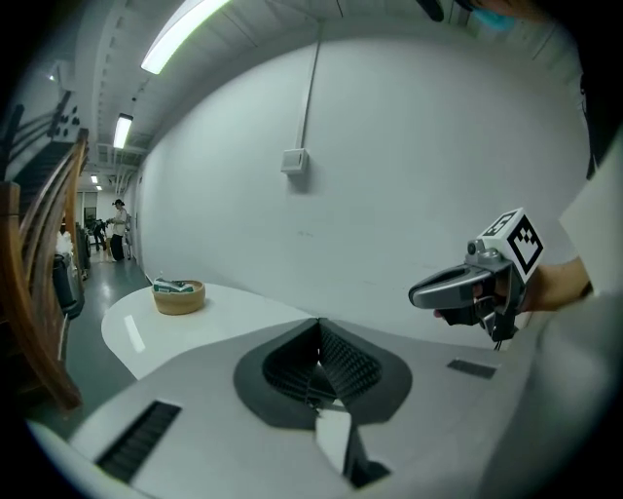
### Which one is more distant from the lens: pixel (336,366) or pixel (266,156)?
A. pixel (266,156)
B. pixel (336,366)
A. pixel (266,156)

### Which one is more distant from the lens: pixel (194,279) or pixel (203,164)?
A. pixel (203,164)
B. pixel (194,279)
B. pixel (194,279)

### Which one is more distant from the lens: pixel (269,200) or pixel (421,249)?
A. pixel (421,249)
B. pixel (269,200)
B. pixel (269,200)

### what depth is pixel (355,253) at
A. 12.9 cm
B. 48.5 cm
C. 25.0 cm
B. 48.5 cm

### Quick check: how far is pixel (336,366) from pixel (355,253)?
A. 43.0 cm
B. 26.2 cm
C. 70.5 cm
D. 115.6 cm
A. 43.0 cm

